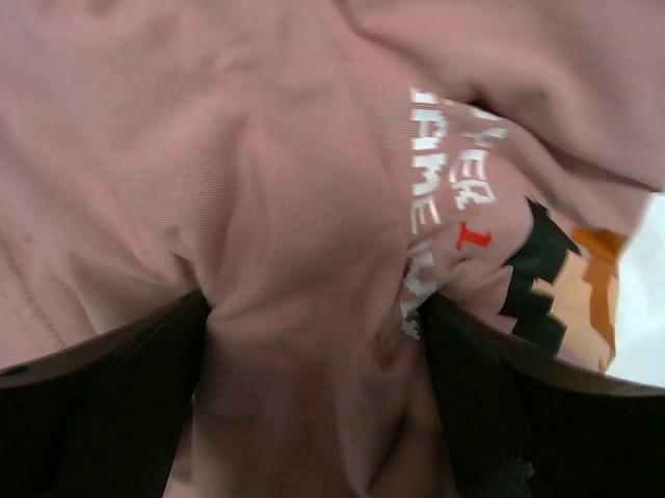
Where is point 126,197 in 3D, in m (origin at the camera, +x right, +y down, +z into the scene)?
(-0.061, -0.017, 0.119)

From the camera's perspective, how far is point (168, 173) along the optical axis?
112 mm

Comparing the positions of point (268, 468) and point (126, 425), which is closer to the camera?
point (126, 425)

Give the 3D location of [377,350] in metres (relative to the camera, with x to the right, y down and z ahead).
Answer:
(0.013, 0.028, 0.119)

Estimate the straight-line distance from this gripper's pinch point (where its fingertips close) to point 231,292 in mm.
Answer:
41

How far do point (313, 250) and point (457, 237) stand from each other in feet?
0.14

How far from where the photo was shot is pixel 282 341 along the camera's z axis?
0.373 ft

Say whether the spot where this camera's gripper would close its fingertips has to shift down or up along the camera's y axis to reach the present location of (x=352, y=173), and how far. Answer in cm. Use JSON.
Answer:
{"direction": "up", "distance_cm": 3.9}

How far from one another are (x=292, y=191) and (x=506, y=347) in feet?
0.22

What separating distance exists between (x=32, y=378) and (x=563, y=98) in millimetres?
147

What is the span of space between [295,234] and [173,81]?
0.189 feet

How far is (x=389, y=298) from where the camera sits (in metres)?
0.12

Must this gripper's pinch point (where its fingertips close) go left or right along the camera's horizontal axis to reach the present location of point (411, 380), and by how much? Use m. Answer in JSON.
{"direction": "right", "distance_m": 0.030}

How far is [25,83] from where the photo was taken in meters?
0.13

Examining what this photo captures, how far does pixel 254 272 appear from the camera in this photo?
11.3 centimetres

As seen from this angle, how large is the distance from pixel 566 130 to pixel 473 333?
7.2cm

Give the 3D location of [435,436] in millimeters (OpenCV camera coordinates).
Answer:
(31, 54, 121)

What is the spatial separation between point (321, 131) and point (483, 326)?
69 millimetres

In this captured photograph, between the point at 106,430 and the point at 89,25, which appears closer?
the point at 106,430

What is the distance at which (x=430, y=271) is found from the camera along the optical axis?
0.12 meters

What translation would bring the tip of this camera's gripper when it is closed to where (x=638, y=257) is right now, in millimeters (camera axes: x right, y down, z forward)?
(138, -15, 24)

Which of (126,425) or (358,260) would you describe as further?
(358,260)

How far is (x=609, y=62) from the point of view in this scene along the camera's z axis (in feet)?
0.38

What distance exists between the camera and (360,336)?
0.12m

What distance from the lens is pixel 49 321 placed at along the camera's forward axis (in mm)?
149
